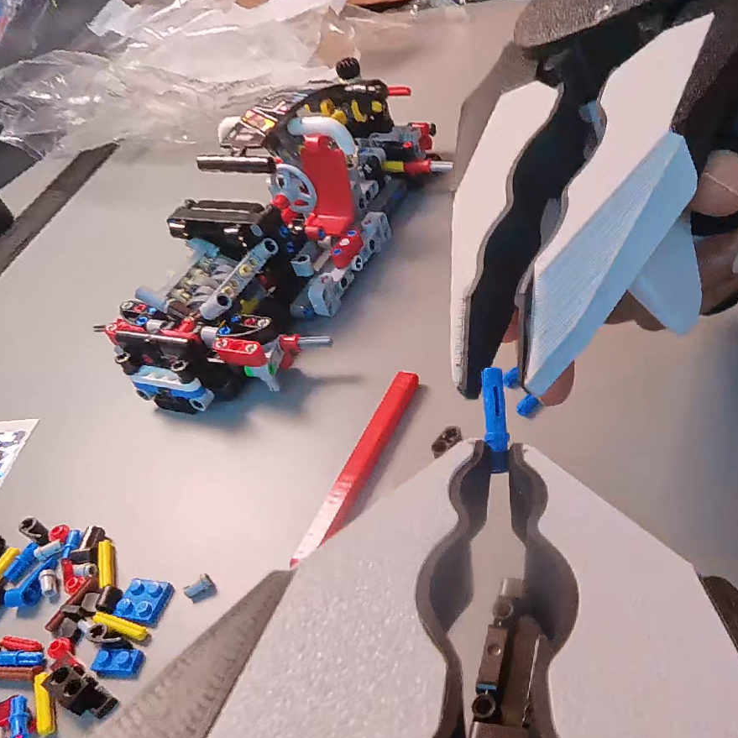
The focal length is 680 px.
Operator: Could you tell me how far apart the small blue pin at (494, 418) and the long red beam at (368, 466) really are in centimeters?
Robot: 12.5 centimetres
Operator: Find the depth of the part-built car chassis at (272, 248). Use centimeters.
Robot: 35.1 centimetres
Operator: distance point (137, 560) and the part-built car chassis at (272, 248)
Use centimeters.
Robot: 15.6 centimetres
